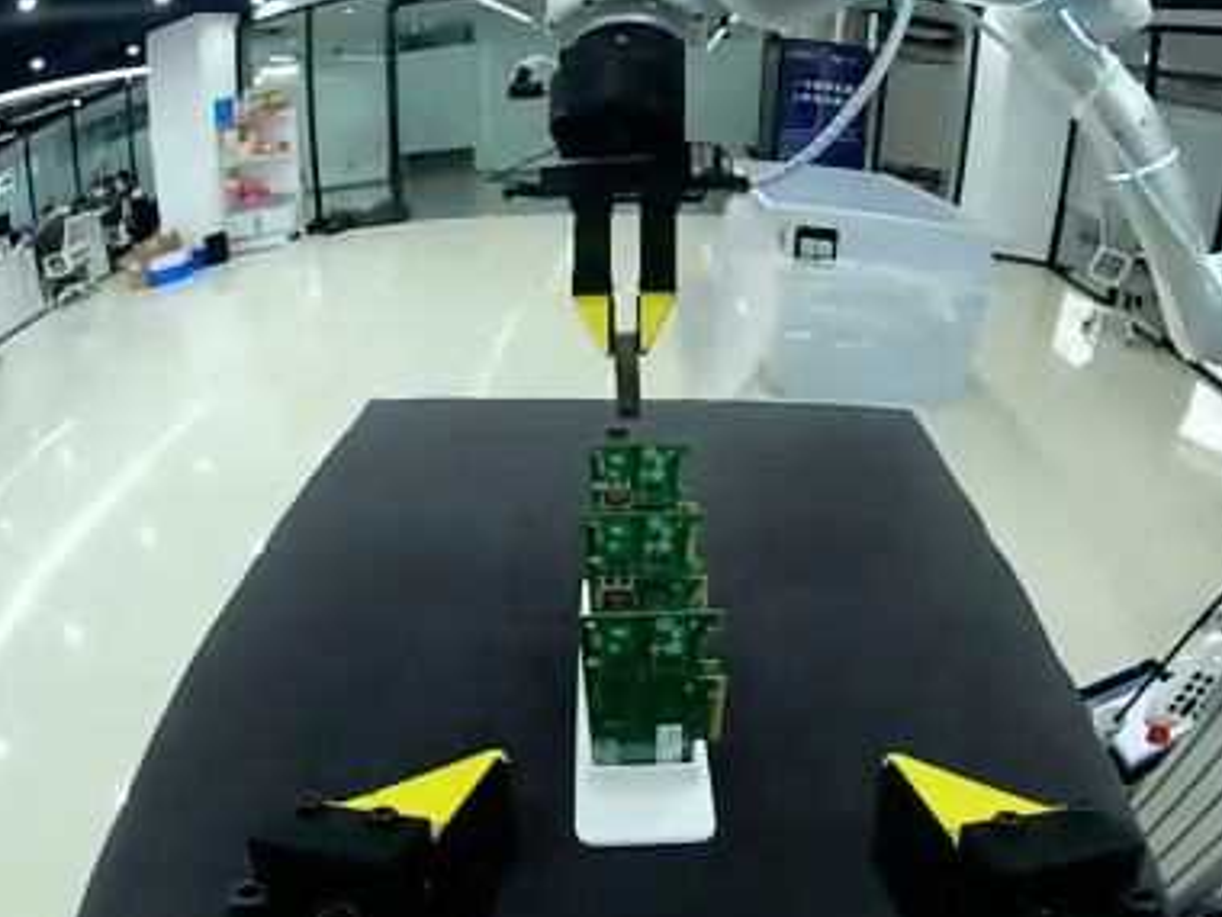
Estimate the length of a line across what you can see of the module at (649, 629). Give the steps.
Physical span ≈ 19.3 cm
Edges: (631, 443), (663, 763)
Span in pixels = √((663 - 631)² + (763 - 443)²) = 322 px
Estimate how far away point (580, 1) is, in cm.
28.8
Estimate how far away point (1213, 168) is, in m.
3.208
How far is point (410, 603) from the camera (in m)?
0.496
